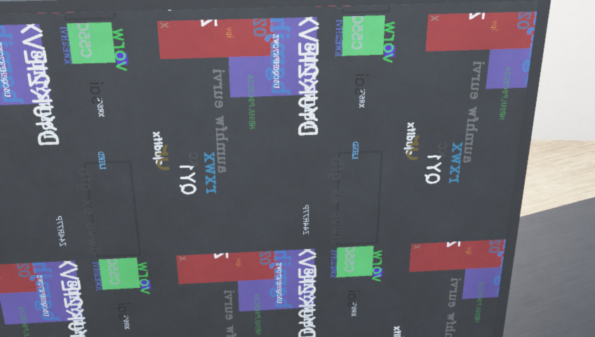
### How far is the surface at (511,307) from me, looking through this camera? I need it in centimeters. No need to be exact. Return JSON.
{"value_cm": 85}

### how about the surface at (492,150), is it farther than 90 cm from the camera
Return JSON.
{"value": false}

### Which one is closer to the lens, the surface at (342,229) or the surface at (508,325), in this image? Return JSON.
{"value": "surface at (342,229)"}

### depth of the surface at (153,281)
I need it in centimeters. No need to be exact. Return JSON.
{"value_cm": 59}

